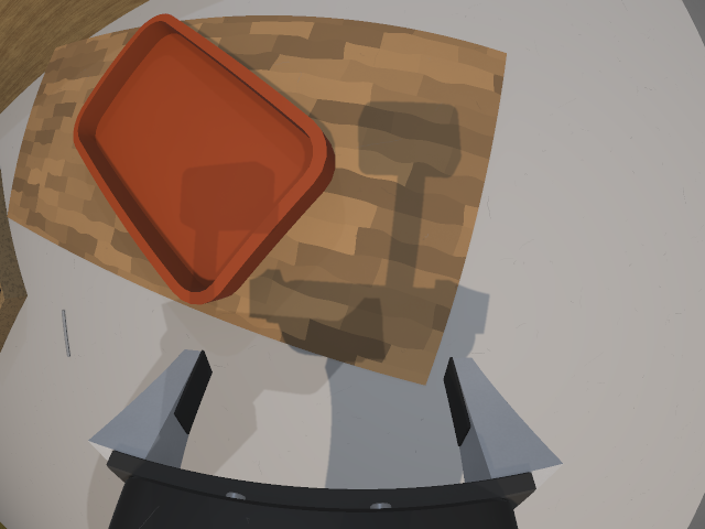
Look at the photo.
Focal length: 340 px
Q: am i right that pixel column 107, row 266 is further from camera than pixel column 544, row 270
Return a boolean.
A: True
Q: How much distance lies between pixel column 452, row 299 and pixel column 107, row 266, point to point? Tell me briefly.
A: Around 26.2 cm, point to point.
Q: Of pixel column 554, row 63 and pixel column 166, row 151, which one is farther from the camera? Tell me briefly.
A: Pixel column 166, row 151 sits farther back.
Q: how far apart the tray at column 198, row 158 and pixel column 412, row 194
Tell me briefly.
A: About 14.4 cm.
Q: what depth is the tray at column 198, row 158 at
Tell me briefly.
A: 20.4 cm, roughly.
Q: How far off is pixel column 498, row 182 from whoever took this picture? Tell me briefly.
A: I'd say 18.2 cm.
